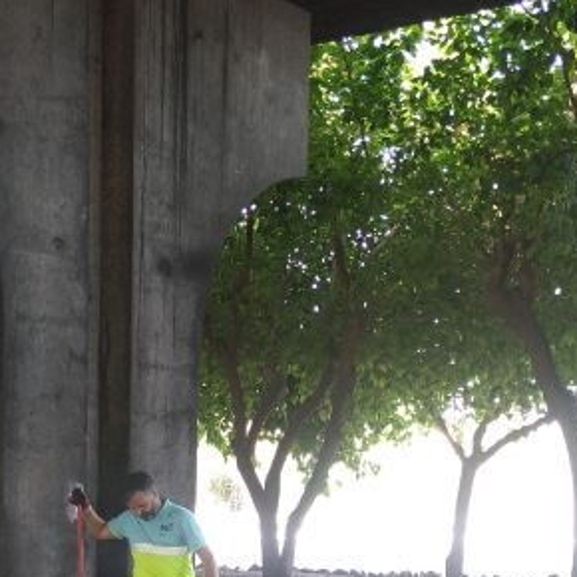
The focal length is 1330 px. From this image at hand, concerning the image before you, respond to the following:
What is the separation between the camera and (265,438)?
21.6 metres

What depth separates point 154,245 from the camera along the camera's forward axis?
10.1m

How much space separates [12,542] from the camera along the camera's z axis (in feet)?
29.7

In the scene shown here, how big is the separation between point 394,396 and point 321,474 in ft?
6.48

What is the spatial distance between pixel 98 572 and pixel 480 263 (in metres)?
8.10

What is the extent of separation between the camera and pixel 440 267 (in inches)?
670

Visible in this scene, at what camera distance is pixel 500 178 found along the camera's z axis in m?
15.5

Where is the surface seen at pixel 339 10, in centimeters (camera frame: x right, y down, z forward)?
(45, -244, 1192)

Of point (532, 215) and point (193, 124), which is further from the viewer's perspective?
point (532, 215)

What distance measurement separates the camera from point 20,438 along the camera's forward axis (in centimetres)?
915

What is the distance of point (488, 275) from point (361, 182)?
2315mm

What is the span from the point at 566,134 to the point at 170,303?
21.3ft

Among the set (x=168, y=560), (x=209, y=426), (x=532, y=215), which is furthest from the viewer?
(x=209, y=426)

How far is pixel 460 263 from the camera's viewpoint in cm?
1684

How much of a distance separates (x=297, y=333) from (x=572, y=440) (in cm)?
413

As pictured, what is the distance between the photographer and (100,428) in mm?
9856

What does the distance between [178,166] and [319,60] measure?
792 centimetres

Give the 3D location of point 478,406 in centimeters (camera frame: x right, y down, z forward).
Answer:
(298, 186, 2081)

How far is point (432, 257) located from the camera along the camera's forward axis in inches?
670

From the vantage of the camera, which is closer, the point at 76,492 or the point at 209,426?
the point at 76,492

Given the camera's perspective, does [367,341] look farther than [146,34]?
Yes

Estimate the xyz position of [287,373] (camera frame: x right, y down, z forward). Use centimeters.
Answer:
(-1, 120, 1888)

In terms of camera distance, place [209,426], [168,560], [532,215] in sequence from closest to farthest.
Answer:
[168,560]
[532,215]
[209,426]
